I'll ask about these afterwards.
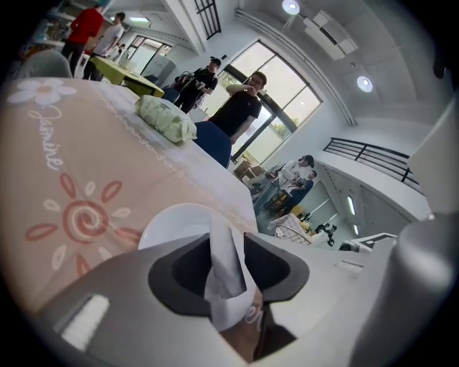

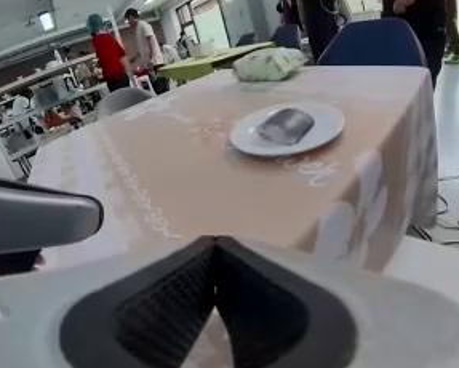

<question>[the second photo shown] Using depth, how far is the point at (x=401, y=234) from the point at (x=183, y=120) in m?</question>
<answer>0.480</answer>
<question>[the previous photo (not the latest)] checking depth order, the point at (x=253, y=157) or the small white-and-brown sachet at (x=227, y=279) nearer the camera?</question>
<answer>small white-and-brown sachet at (x=227, y=279)</answer>
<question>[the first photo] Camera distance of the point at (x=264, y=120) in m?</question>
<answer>3.498</answer>
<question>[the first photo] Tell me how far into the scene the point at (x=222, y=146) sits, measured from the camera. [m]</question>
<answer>0.782</answer>
